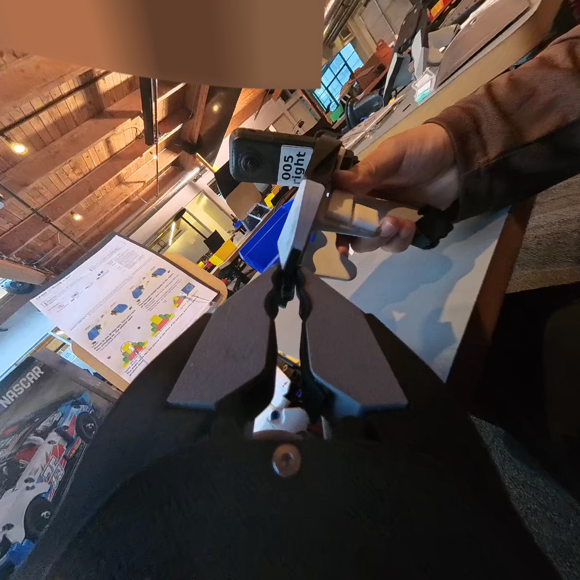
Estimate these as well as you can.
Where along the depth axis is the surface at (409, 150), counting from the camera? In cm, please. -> 18.4 cm.
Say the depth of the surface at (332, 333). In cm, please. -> 8.6 cm.
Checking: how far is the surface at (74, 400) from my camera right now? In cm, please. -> 44.2 cm.
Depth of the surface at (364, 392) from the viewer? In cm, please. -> 6.7 cm.
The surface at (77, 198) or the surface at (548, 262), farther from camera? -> The surface at (77, 198).
